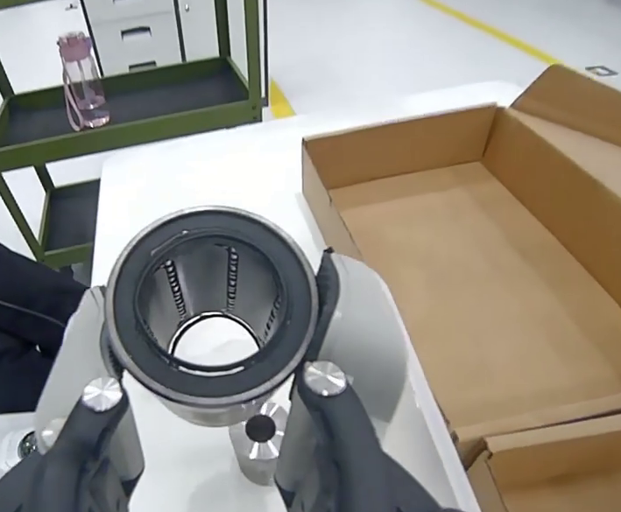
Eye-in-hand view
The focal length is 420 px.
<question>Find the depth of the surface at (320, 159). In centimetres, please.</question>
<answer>Around 45.7 centimetres.</answer>
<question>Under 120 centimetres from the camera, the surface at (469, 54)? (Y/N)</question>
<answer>N</answer>
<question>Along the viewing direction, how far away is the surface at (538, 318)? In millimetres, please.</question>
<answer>Its depth is about 359 millimetres.</answer>
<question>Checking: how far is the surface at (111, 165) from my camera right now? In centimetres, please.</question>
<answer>Roughly 55.0 centimetres.</answer>
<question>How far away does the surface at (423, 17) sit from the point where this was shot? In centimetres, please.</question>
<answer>285.4 centimetres from the camera.</answer>
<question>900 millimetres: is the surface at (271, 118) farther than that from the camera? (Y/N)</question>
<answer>Y</answer>
